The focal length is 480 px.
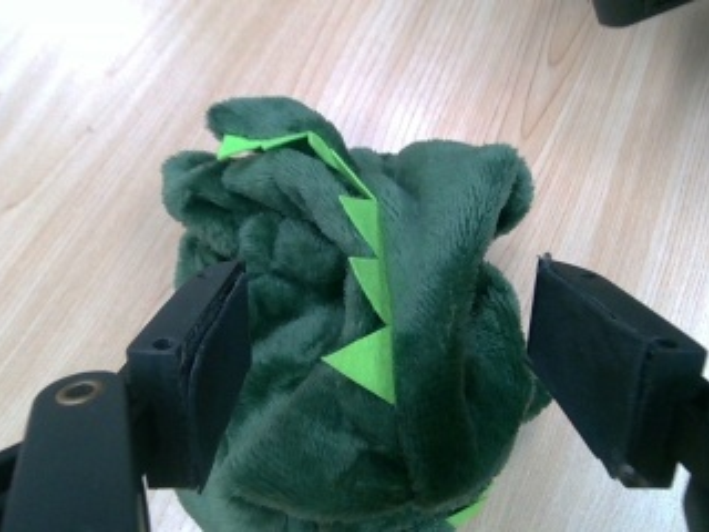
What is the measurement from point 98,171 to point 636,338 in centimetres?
25.1

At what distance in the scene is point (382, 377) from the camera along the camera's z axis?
113 millimetres

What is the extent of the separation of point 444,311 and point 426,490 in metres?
0.04

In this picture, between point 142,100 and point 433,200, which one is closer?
point 433,200

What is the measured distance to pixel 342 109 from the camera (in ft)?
0.83

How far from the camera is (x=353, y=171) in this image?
0.444ft

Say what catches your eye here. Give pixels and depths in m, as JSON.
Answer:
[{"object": "plush toy", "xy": [426, 256], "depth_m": 0.120}]

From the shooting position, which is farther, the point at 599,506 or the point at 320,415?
the point at 599,506

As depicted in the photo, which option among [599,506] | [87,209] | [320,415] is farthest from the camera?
[87,209]

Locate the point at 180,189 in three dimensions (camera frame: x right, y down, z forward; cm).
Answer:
(-6.1, -2.7, 16.8)

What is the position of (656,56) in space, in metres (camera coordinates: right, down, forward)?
(0.160, -0.111, 0.258)

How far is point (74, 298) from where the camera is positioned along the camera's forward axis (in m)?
0.22

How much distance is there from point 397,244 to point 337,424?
48mm

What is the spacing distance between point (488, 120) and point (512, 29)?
0.201 feet

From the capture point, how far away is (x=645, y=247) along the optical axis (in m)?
0.23

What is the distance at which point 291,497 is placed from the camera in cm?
12.2

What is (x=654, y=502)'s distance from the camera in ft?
0.62

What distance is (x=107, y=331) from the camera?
217 millimetres
